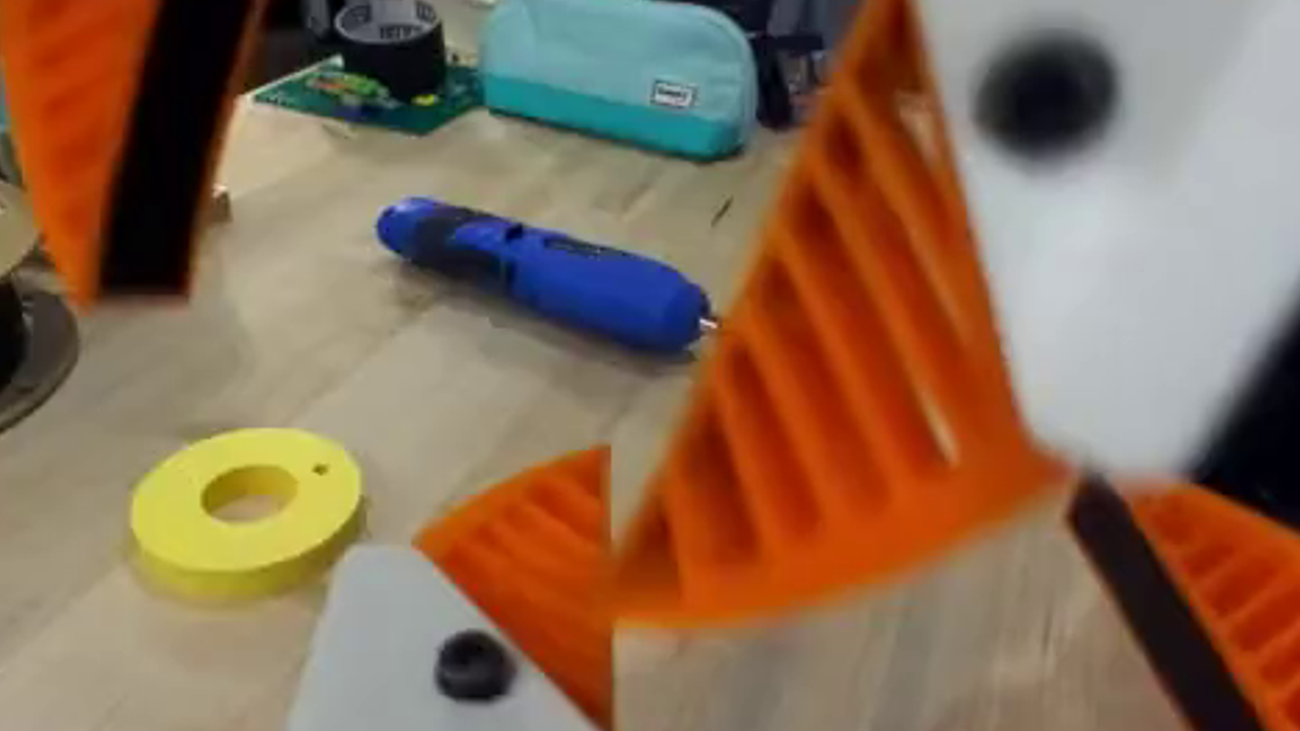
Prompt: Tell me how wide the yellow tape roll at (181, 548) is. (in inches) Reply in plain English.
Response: The yellow tape roll at (181, 548): about 3.4 in.

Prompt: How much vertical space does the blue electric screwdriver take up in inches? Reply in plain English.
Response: It stands 1.7 in high.

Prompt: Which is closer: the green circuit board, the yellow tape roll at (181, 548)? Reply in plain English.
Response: It's the yellow tape roll.

